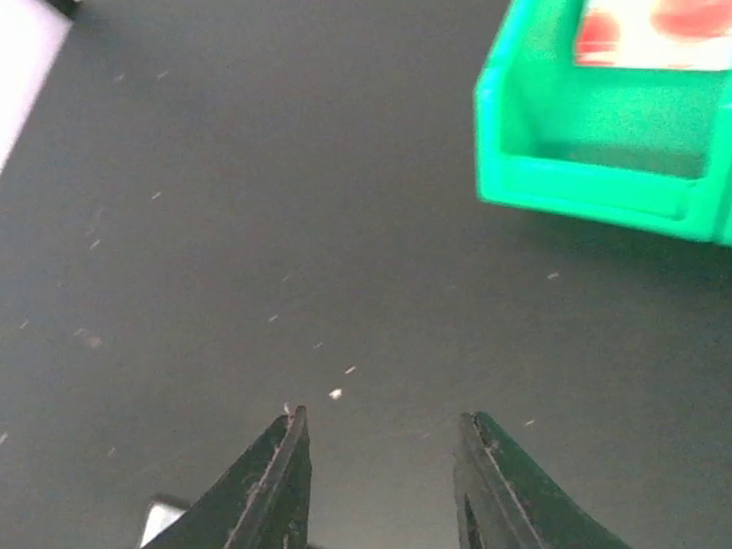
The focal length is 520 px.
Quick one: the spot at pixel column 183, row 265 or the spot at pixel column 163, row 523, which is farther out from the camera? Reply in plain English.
The spot at pixel column 183, row 265 is the more distant one.
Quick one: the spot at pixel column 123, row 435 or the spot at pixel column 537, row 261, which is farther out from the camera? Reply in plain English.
That would be the spot at pixel column 123, row 435.
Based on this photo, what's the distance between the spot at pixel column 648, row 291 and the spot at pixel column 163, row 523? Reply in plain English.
Roughly 34.5 centimetres in a straight line.
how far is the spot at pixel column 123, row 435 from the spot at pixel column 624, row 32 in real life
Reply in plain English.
About 45.9 centimetres.
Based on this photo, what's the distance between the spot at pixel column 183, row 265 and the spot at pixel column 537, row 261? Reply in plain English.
I'd say 29.8 centimetres.
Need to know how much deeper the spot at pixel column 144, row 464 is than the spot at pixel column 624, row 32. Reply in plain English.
Around 9.8 centimetres deeper.
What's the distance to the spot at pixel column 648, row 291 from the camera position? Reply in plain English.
26.9 centimetres or so.
